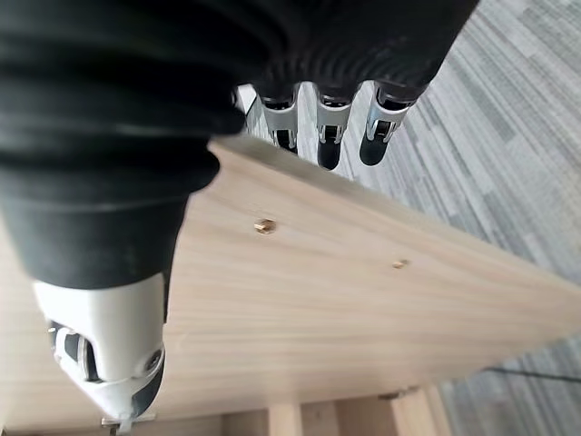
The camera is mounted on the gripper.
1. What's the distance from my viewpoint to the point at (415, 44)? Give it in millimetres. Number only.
76
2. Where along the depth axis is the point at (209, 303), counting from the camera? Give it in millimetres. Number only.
153
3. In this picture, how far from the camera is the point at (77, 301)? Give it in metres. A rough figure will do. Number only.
0.06
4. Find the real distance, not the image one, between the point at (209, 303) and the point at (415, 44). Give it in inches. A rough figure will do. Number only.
5
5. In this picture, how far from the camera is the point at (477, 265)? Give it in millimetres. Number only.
192
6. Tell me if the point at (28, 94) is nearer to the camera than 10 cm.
yes
